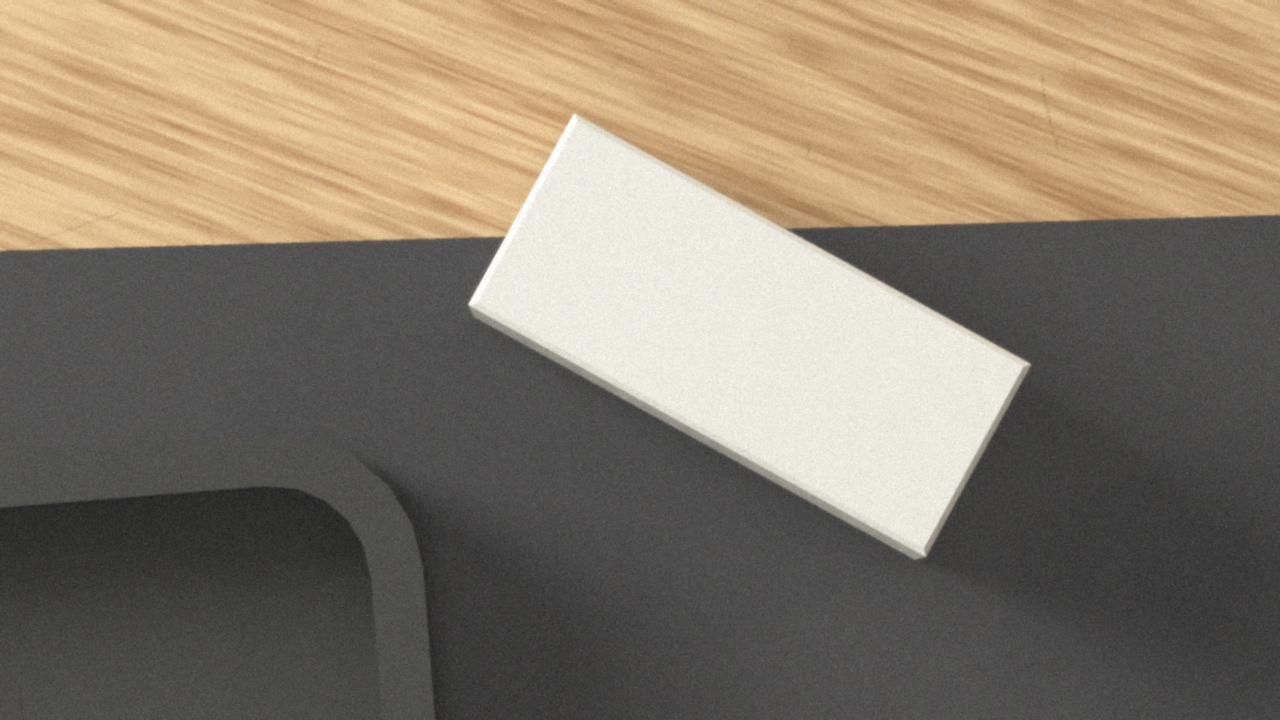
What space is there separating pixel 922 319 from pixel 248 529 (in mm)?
99

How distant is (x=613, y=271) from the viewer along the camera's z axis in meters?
0.75

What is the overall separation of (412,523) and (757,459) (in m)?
0.05

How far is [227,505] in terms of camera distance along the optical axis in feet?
2.55

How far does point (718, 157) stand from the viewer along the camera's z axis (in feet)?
2.58

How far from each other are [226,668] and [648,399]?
0.07m

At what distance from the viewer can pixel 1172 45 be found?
787 millimetres

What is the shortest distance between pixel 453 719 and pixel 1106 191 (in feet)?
0.38

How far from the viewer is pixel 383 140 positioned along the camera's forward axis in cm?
78.6

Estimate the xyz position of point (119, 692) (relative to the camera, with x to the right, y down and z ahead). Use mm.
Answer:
(-71, 45, 777)

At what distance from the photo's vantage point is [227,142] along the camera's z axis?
78.6 centimetres

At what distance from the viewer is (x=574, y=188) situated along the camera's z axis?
754 mm

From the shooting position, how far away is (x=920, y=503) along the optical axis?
75.2 cm

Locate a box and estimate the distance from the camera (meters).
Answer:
(748, 338), 0.753 meters

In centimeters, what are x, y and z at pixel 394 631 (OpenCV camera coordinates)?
(-3.3, 3.6, 76.1)
